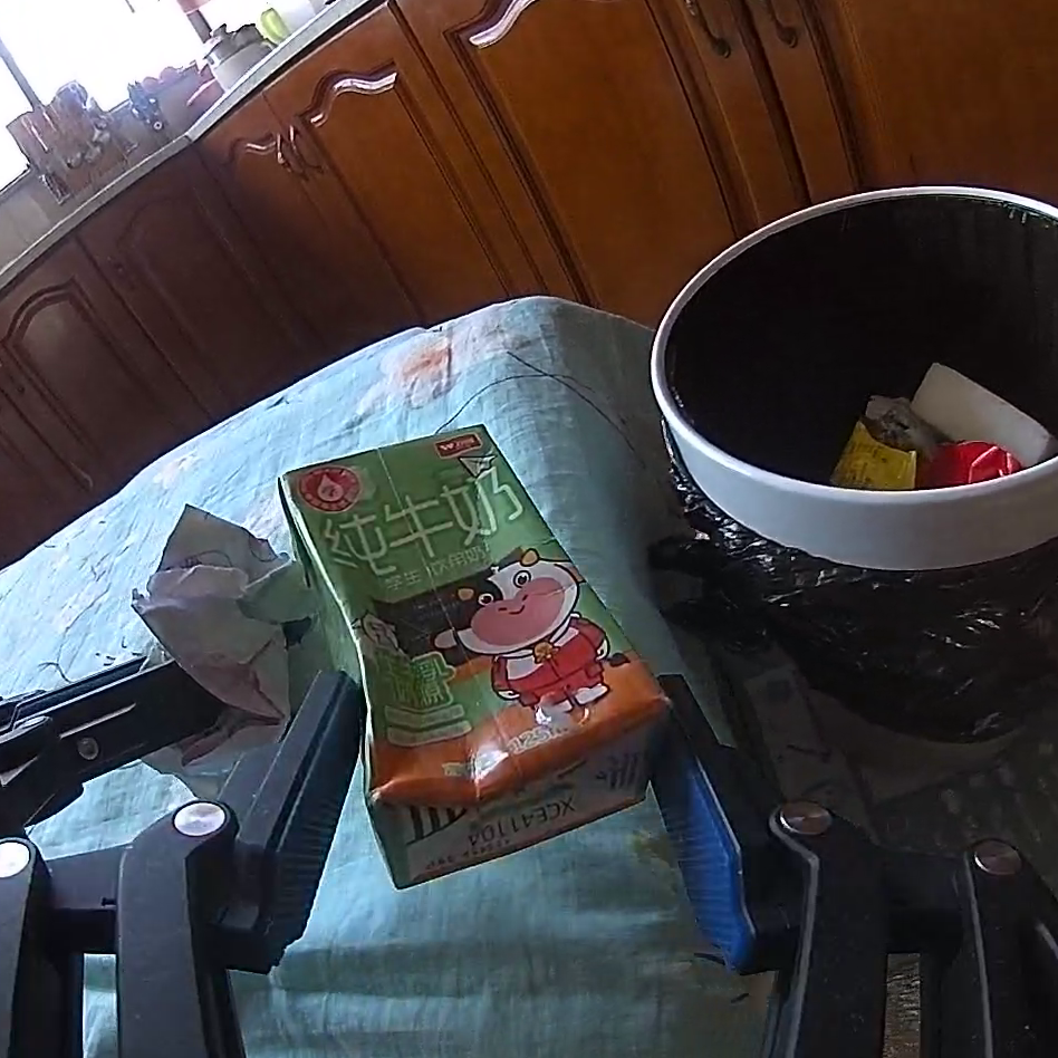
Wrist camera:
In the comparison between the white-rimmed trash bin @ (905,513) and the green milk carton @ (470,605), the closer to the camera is the green milk carton.
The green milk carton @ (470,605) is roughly 37 millimetres across.
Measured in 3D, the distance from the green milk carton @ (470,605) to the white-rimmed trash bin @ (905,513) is 124 millimetres.
